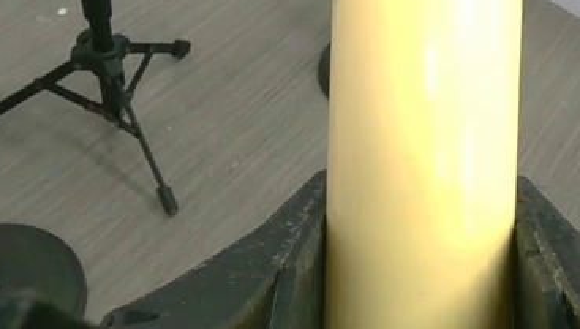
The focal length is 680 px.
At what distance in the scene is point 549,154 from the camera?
2.026ft

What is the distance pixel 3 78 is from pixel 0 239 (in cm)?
16.1

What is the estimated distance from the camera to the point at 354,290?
0.107m

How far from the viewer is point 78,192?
0.554m

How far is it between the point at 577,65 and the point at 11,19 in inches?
21.63

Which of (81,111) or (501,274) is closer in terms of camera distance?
(501,274)

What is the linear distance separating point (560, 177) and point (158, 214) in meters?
0.350

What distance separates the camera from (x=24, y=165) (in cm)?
56.3

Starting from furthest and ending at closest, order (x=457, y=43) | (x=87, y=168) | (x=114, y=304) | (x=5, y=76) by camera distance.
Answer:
(x=5, y=76), (x=87, y=168), (x=114, y=304), (x=457, y=43)

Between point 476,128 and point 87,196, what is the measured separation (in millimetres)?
484

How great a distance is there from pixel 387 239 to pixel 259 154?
485 mm

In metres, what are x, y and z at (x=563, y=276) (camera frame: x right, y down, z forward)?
(0.035, 0.014, 0.083)

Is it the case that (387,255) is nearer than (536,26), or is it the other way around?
(387,255)

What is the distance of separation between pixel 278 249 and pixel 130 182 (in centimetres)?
47.7

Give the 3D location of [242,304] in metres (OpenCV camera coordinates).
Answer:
(-0.005, 0.015, 0.078)

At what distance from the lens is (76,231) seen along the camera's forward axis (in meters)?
0.535

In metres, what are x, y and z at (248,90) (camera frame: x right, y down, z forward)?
(-0.034, -0.066, 0.626)

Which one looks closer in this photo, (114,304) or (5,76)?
(114,304)

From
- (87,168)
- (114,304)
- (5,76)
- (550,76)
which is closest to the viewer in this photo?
(114,304)

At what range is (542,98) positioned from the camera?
65.8 centimetres

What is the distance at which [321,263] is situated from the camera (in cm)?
11.1

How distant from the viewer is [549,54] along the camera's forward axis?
698mm

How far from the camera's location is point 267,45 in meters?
0.658
